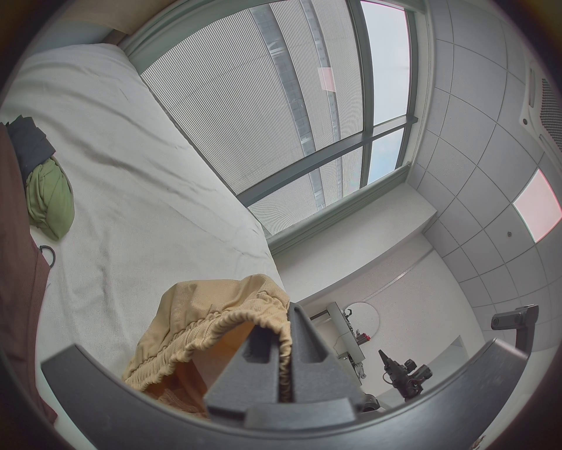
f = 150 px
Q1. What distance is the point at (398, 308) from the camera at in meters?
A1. 2.01 metres

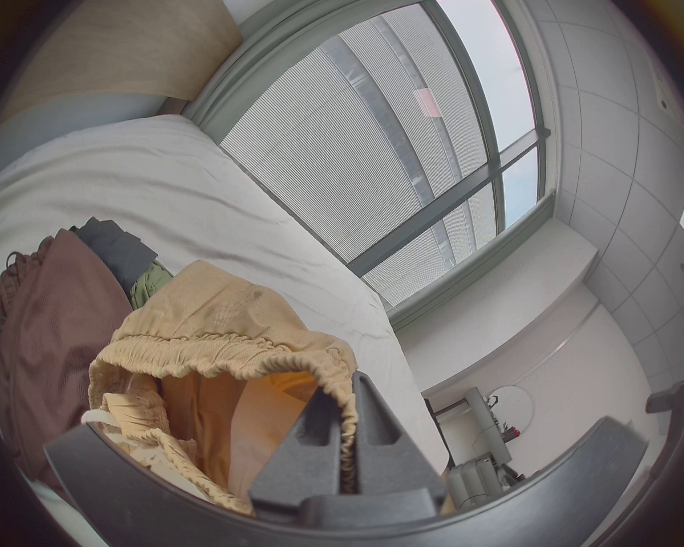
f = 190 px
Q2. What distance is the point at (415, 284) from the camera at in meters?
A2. 1.93 metres

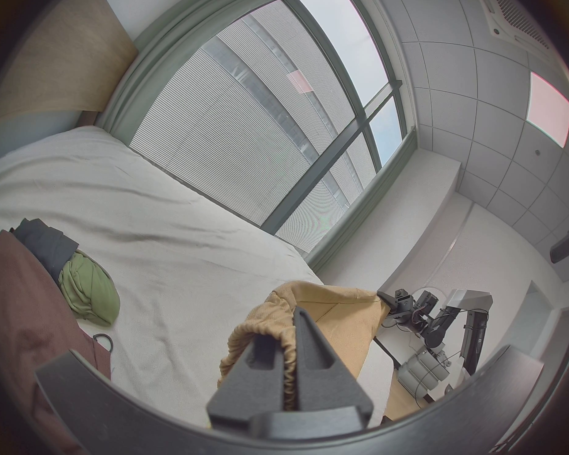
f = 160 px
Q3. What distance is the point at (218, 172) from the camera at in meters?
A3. 1.14 metres

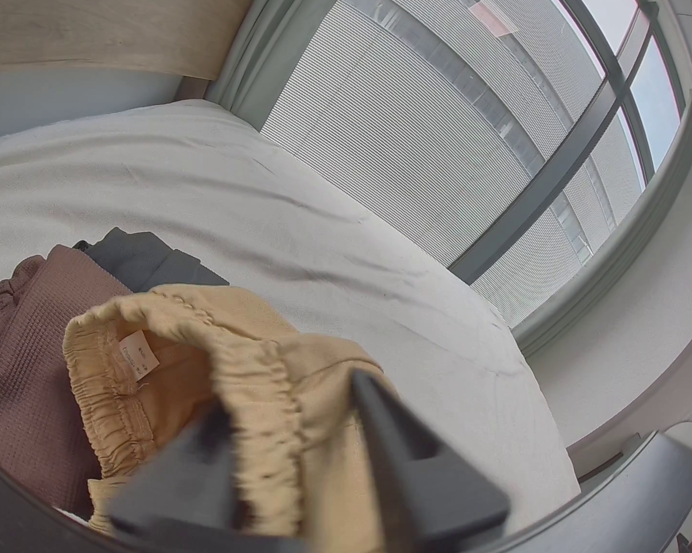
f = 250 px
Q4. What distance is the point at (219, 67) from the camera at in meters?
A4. 0.67 metres

